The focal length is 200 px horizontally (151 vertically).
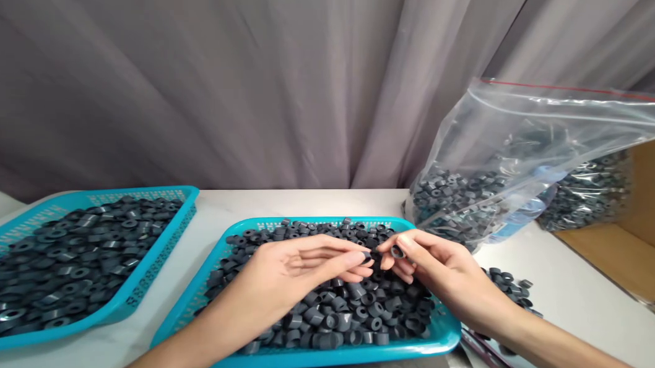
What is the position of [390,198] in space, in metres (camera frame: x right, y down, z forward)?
(0.153, 0.046, 0.457)

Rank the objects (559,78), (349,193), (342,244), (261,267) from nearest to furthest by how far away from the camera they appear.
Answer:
(261,267), (342,244), (559,78), (349,193)

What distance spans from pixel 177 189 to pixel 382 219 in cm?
38.3

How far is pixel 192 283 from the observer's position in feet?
0.76

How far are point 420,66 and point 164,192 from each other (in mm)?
502

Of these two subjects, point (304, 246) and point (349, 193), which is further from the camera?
point (349, 193)

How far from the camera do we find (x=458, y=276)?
6.06 inches

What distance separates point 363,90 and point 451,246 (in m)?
0.34

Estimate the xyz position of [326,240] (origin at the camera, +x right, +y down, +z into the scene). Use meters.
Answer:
(0.000, 0.069, 0.179)

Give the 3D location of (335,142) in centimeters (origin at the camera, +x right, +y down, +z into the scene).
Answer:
(1.8, -10.2, 37.9)

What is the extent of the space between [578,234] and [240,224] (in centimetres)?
61.5

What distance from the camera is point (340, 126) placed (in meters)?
0.35

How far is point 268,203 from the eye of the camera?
1.507 ft

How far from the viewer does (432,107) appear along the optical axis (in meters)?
0.35

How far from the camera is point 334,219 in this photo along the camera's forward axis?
0.32 meters

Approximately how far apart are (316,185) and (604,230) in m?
0.59

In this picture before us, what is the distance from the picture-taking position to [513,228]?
0.27 metres

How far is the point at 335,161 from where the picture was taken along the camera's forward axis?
16.31 inches

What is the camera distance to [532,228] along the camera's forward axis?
1.126 ft

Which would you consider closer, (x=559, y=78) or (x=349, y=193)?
(x=559, y=78)

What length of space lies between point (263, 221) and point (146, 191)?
0.825ft

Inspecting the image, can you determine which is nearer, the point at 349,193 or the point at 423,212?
the point at 423,212

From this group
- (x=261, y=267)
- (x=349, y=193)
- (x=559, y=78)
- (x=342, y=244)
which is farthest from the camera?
(x=349, y=193)
